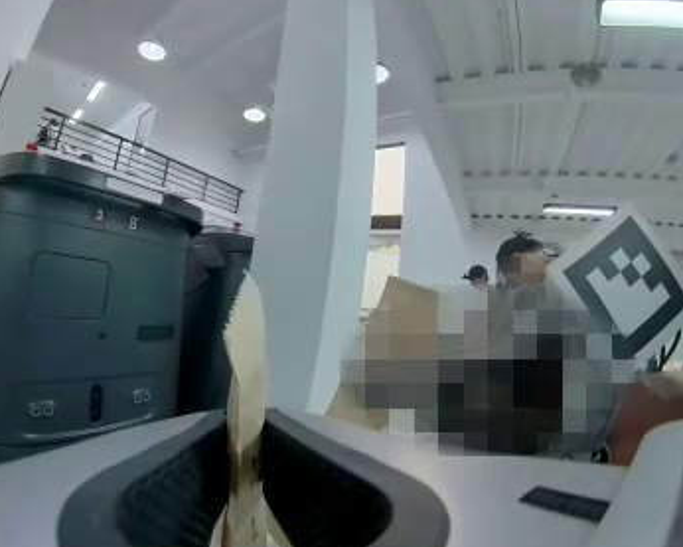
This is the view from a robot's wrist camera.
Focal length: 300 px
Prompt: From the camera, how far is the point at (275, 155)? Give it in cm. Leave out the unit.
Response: 75.7

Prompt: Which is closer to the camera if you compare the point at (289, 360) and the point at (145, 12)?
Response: point at (289, 360)

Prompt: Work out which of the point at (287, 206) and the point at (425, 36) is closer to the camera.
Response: point at (287, 206)

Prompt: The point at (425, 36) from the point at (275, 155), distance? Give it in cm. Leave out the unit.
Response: 172.2

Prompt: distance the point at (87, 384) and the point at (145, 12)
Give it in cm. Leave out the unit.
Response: 544.4

